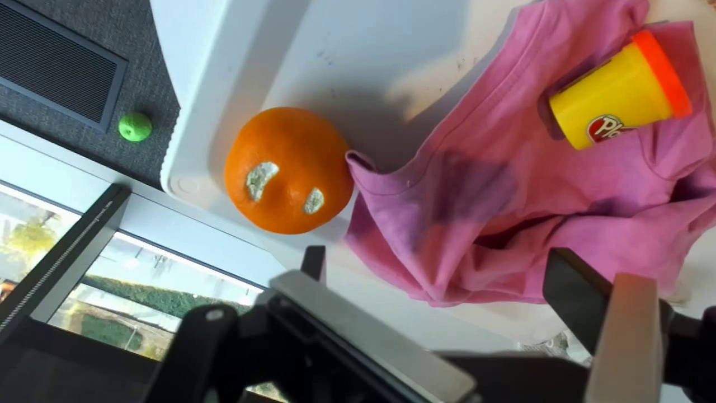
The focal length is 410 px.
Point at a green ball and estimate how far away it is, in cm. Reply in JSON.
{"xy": [134, 126], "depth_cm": 113.1}
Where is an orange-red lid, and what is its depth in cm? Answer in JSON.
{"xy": [663, 74], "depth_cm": 19.8}
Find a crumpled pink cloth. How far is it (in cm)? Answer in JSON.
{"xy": [503, 196], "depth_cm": 25.4}
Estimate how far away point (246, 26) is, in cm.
22.7
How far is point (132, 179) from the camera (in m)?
1.275
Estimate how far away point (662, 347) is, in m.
0.092
